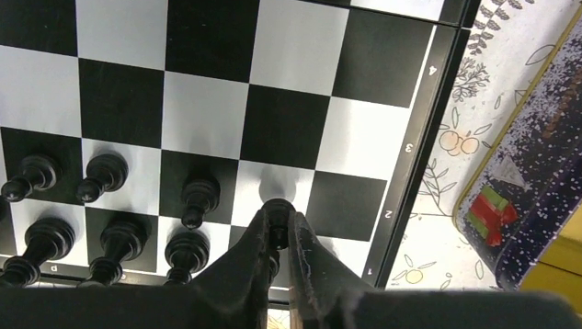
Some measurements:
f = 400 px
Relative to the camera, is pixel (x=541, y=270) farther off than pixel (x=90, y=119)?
Yep

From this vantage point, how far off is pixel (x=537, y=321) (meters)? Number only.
0.032

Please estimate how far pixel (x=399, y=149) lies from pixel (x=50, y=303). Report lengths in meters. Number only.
0.147

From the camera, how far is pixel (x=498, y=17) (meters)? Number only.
0.161

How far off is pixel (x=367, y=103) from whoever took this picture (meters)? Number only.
0.155

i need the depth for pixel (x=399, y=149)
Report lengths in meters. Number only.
0.164

